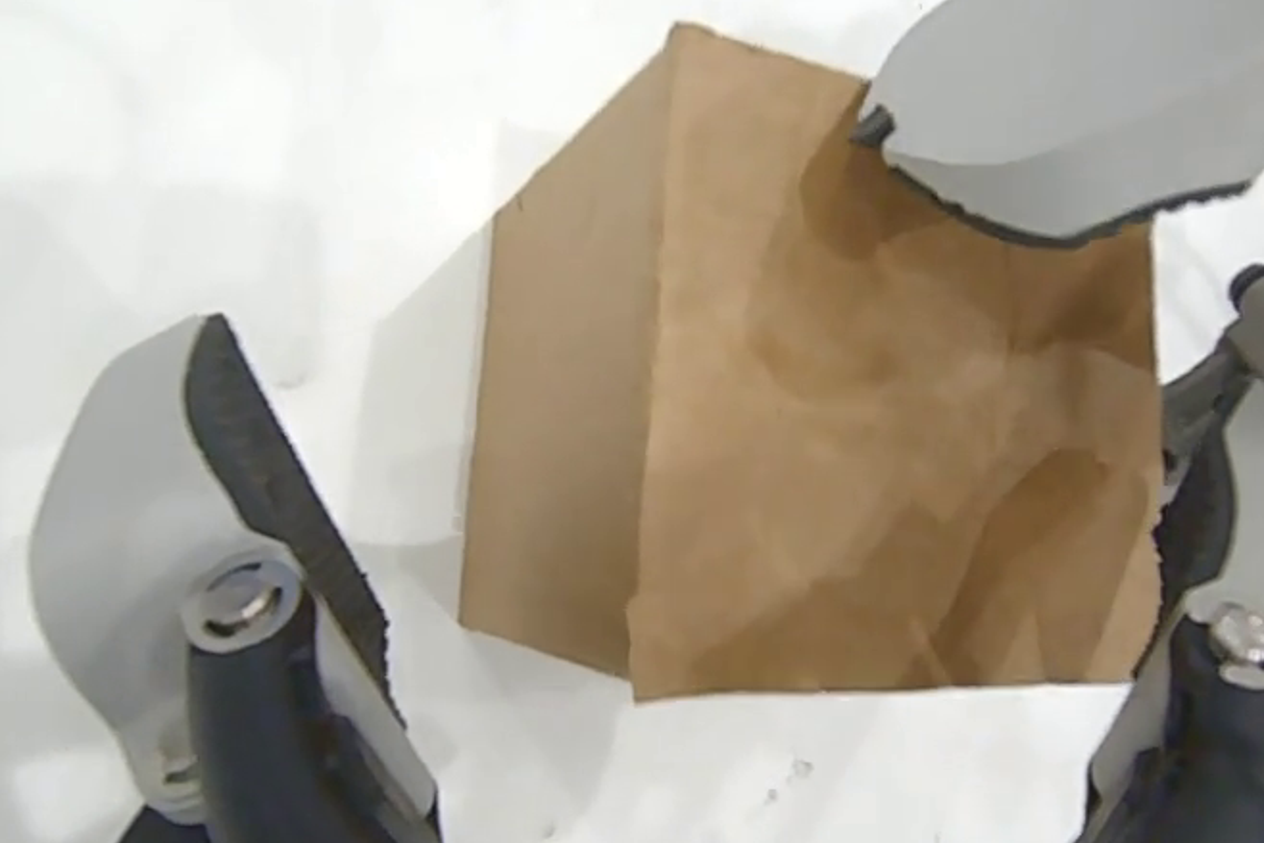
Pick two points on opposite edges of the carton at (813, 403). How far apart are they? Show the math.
Actual size ≈ 7.6 cm
Endpoints: (804, 693), (824, 66)
Apparent size = √((824 - 804)² + (693 - 66)²) = 627 px
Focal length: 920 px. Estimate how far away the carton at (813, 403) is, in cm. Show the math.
Distance from the camera = focal length × actual size / apparent size = 920 × 7.6 / 627 = 11.2 cm
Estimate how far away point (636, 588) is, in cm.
9.7
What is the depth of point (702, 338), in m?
0.105
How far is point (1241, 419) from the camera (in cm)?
10.6
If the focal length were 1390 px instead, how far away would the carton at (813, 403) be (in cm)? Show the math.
Distance from the camera = focal length × actual size / apparent size = 1390 × 7.6 / 627 = 16.8 cm
